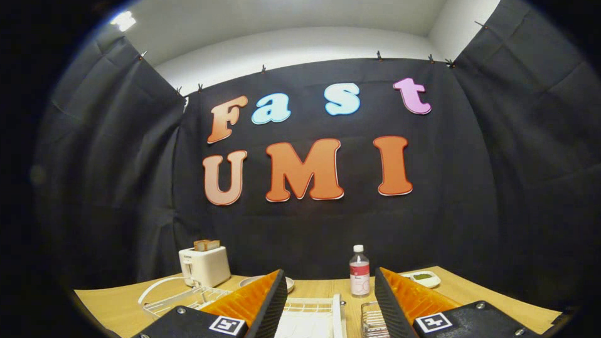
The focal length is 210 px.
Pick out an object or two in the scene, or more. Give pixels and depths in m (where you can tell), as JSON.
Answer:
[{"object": "small wire basket", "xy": [374, 327]}, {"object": "white dish rack", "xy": [316, 333], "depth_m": 0.284}, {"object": "white toaster", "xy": [204, 264], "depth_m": 0.562}, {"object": "white wire rack", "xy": [175, 297]}, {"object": "white tray", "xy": [424, 278], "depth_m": 0.482}, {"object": "small bottle", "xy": [359, 273], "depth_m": 0.480}]

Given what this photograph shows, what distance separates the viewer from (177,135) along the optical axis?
3.837 feet

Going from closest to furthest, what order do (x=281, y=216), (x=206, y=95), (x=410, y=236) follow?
1. (x=410, y=236)
2. (x=281, y=216)
3. (x=206, y=95)

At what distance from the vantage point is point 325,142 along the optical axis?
92.9 centimetres

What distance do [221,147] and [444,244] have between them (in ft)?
4.050

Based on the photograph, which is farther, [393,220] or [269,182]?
[269,182]

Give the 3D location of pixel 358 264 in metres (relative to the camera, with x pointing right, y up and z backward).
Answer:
(0.154, -0.300, -0.492)

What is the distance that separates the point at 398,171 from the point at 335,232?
15.79 inches

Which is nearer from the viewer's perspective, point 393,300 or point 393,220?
point 393,300

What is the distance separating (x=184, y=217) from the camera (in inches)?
39.26

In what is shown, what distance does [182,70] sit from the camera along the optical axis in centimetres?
155.1

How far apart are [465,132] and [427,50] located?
0.906 m

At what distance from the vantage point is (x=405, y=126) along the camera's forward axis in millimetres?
866

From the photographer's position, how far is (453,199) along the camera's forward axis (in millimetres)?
711

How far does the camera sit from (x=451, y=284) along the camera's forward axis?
0.388 metres

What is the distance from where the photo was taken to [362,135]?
0.898 metres

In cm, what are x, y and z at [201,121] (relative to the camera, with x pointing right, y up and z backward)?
(-64.4, 36.0, -118.4)

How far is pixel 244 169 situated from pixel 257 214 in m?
0.264
